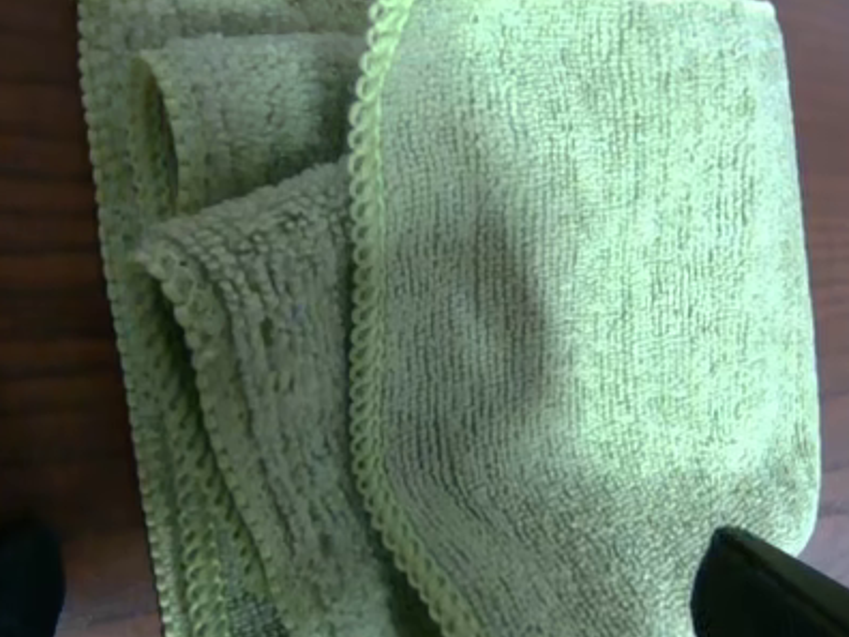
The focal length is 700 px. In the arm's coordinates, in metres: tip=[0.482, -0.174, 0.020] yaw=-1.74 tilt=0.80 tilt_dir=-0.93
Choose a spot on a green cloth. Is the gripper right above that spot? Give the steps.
Green cloth: at (464, 331)
Where the gripper would land: (337, 546)
Offset right in the picture ~ 0.024 m
Offset up in the picture ~ 0.032 m
Picture right, in the arm's axes = (cos(yaw), sin(yaw)) = (cos(-1.74), sin(-1.74)) = (-0.168, -0.986)
Picture up, in the arm's axes = (-sin(yaw), cos(yaw)) = (0.986, -0.168)
Move = offset right * picture right + offset up * picture up = 0.024 * (-0.168, -0.986) + 0.032 * (0.986, -0.168) = (0.028, -0.029) m
Goal = tip + move = (0.482, -0.174) + (0.028, -0.029) = (0.510, -0.203) m
Distance to move = sqrt(0.028**2 + (-0.029)**2) = 0.040 m
Lined up (within 0.02 m)? 0.040 >= 0.02, so no
